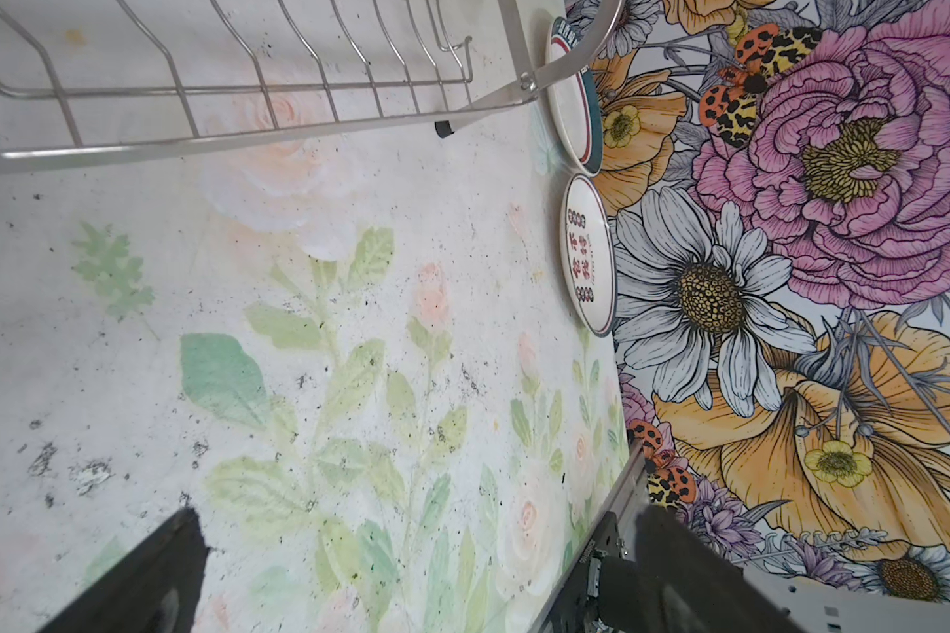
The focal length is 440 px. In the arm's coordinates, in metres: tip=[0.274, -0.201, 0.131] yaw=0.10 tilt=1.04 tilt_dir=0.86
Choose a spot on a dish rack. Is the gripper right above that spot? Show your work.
Dish rack: at (379, 71)
Spot straight below the gripper: (171, 459)
Gap right in the picture ~ 0.118 m
Gap up in the picture ~ 0.222 m
Picture right, in the arm's axes = (cos(yaw), sin(yaw)) = (cos(0.10), sin(0.10)) = (0.995, 0.100)
Picture up, in the arm's axes = (-sin(yaw), cos(yaw)) = (-0.100, 0.995)
Move = gap right * picture right + gap up * picture up = 0.118 * (0.995, 0.100) + 0.222 * (-0.100, 0.995) = (0.095, 0.233) m
Target = tip + move = (0.274, -0.201) + (0.095, 0.233) = (0.369, 0.032) m
Distance to move = sqrt(0.095**2 + 0.233**2) = 0.252 m
Lined up (within 0.02 m)? 0.252 >= 0.02, so no
